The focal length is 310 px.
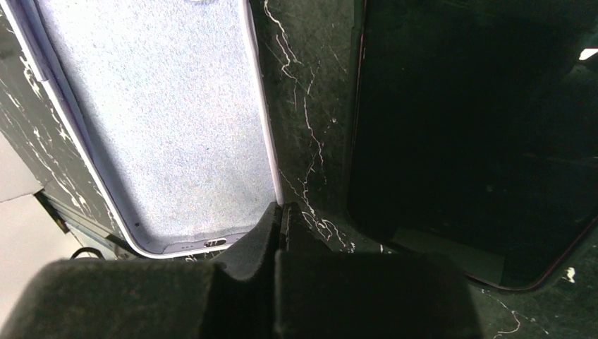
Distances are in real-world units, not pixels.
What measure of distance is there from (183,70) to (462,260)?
0.433ft

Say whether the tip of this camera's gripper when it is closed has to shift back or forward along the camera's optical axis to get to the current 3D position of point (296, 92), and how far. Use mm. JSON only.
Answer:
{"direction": "back", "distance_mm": 27}

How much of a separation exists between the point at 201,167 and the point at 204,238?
0.138ft

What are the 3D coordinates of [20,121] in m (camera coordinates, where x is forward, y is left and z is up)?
(0.357, 0.330, 0.061)

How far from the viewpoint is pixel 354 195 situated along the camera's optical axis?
0.442ft

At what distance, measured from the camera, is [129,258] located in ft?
1.379

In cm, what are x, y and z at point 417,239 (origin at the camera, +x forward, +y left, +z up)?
(12.6, -4.9, -2.7)

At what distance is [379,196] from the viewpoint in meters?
0.126

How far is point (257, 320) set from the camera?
5.8 cm

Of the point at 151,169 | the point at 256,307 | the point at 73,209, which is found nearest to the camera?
the point at 256,307

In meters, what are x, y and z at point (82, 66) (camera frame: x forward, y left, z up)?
(0.118, 0.085, 0.042)

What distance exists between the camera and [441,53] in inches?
3.31

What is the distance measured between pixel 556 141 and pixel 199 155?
0.127 metres

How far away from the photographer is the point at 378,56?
96 mm

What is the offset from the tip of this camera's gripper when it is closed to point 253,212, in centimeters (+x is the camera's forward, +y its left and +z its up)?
(0.4, 1.5, -0.2)

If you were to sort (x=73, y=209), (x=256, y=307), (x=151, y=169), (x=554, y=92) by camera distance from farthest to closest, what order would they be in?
1. (x=73, y=209)
2. (x=151, y=169)
3. (x=554, y=92)
4. (x=256, y=307)

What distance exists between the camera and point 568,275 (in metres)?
0.103

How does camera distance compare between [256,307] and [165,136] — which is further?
[165,136]

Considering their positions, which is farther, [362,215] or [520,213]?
[362,215]

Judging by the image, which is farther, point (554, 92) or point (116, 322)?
point (554, 92)

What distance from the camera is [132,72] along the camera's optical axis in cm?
12.0

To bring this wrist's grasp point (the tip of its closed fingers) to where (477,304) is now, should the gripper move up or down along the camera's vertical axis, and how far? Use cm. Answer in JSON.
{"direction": "down", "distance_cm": 4.0}

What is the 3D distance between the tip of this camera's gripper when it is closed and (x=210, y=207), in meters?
0.036

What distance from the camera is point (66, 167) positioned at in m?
0.363

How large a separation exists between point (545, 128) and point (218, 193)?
12.6 cm

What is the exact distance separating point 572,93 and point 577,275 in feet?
0.218

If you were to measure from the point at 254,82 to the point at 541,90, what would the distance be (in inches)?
3.62
